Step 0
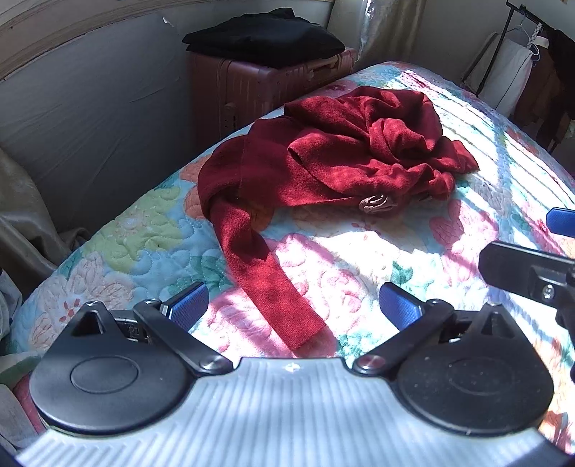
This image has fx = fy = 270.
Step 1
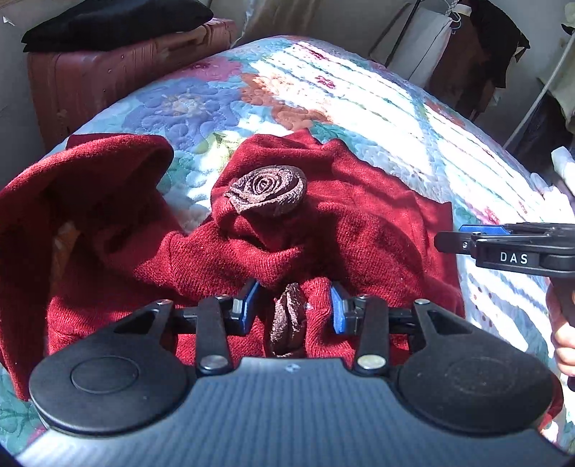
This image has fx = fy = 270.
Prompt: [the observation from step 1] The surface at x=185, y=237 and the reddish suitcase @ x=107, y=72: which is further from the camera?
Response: I'd go with the reddish suitcase @ x=107, y=72.

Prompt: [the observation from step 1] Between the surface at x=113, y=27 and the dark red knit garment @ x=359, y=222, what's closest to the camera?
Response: It looks like the dark red knit garment @ x=359, y=222 is nearer.

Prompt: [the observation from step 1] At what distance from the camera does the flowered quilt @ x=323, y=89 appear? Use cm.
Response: Approximately 46.4 cm.

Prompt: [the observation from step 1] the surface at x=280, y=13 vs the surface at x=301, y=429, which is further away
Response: the surface at x=280, y=13

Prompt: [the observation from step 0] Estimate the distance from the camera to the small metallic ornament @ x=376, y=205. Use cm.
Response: Roughly 30.8 cm.

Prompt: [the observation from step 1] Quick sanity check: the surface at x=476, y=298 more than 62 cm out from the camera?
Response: nope

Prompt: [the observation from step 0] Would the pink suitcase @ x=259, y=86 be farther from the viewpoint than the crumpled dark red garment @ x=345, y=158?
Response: yep

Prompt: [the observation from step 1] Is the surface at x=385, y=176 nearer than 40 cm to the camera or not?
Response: yep

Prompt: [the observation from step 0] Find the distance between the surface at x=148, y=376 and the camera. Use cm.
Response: Its depth is about 4.8 cm.

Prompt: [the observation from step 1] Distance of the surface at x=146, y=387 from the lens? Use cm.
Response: I'd estimate 4.7 cm.

